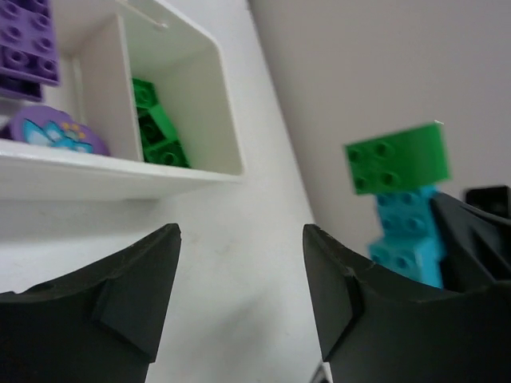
Question: If this photo were flipped top to bottom, would the green brick @ (407, 159) appear to the left or right of the purple brick @ (29, 57)?
Answer: right

Question: If the camera pans right, does the purple brick @ (29, 57) leave the frame earlier or later than whatever is at the centre right now?
Answer: earlier

